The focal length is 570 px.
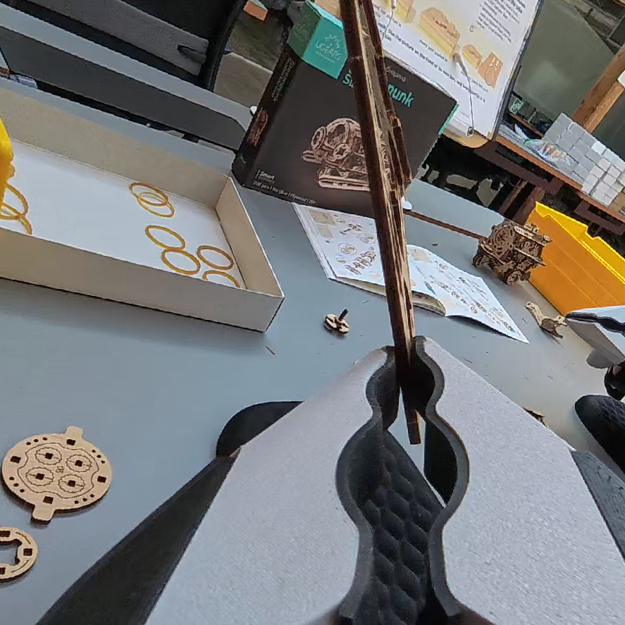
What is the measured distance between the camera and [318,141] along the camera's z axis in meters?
0.615

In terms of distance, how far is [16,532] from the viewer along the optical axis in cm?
22.7

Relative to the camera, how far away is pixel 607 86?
185.17 inches

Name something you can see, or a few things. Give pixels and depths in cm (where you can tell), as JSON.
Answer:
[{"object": "ring", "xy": [0, 553]}, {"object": "thin wooden sheet", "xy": [357, 29], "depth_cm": 12.2}, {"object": "white tray", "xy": [145, 249]}, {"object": "round disc", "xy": [56, 471], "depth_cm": 25.7}]

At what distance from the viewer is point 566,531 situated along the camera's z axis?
72 mm

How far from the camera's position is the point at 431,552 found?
0.072m

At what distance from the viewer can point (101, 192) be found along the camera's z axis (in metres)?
0.470

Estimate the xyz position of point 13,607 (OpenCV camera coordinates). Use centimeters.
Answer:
(-10.2, 10.6, 20.7)

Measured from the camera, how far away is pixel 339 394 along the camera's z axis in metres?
0.110

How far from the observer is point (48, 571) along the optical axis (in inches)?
8.75
